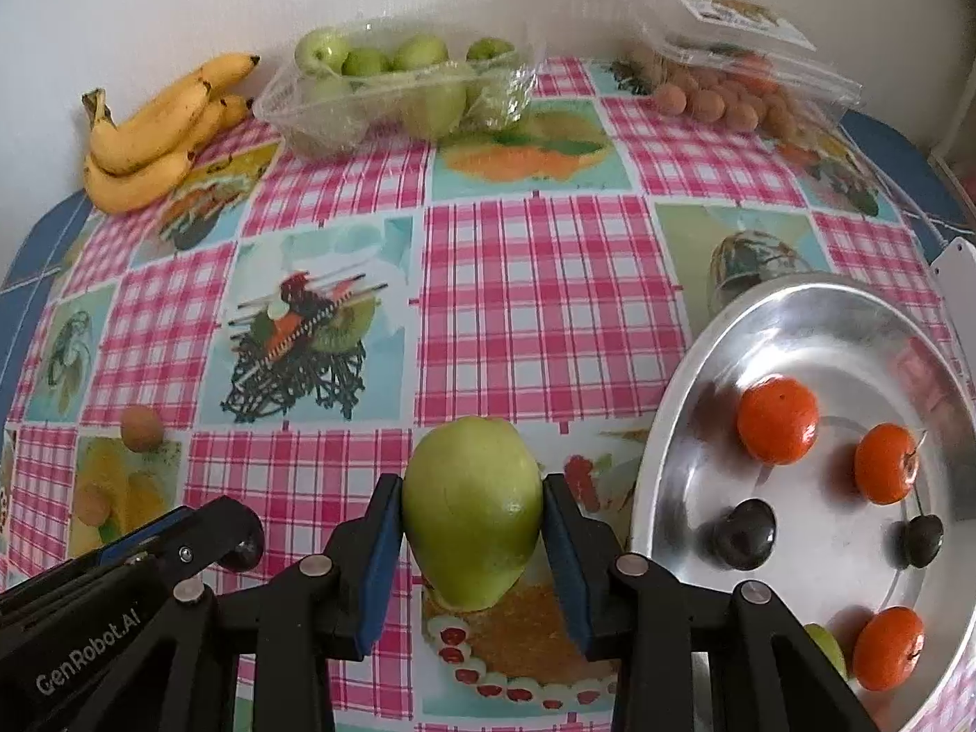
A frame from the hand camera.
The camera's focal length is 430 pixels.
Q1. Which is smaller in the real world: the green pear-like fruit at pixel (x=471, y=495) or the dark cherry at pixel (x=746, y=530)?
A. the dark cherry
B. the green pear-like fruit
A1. A. the dark cherry

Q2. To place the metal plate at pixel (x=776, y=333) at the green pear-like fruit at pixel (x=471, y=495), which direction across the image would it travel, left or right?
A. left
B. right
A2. A. left

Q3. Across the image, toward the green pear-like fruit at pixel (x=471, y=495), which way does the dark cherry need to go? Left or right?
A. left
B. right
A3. A. left

